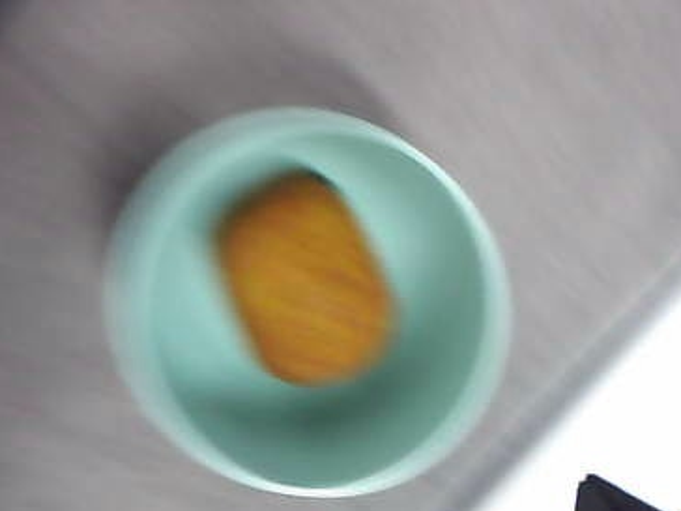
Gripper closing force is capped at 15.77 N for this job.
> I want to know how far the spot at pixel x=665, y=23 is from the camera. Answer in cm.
33 cm
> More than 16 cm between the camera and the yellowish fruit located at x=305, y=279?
Yes
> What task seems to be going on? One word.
Pick-and-place
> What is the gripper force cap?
The gripper closing force is capped at 15.77 N.
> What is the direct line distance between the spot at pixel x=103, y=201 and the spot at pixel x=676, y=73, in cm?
22 cm
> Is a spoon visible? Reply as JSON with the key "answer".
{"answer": "no"}
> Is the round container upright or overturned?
Upright, open side up
